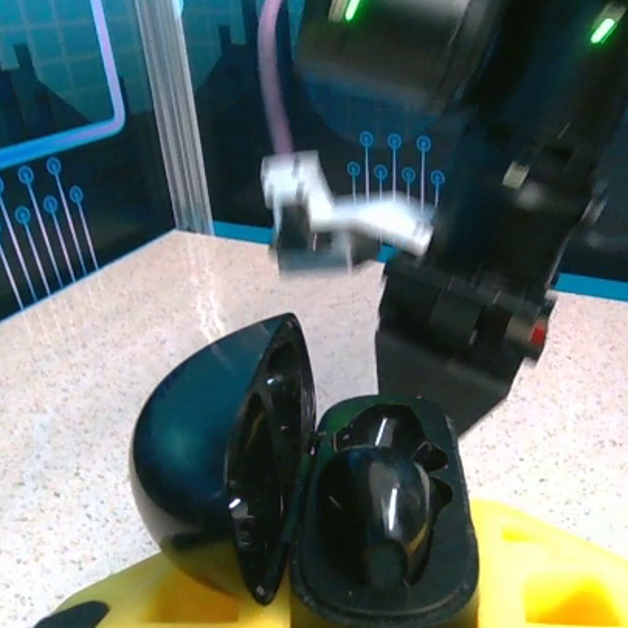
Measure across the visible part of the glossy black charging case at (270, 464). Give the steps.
Actual span ≈ 3.9 cm
Edge pixels: (155, 391), (474, 593)
Span in pixels = √((474 - 155)² + (593 - 391)²) = 378 px
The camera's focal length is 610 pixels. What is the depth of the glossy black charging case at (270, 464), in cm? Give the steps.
Distance from the camera = focal length · actual span / span in pixels = 610 · 3.9 / 378 = 6.3 cm
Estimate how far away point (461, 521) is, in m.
0.067
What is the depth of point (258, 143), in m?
0.798
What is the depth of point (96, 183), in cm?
73.2
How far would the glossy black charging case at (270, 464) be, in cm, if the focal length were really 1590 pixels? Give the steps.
Distance from the camera = focal length · actual span / span in pixels = 1590 · 3.9 / 378 = 16.4 cm
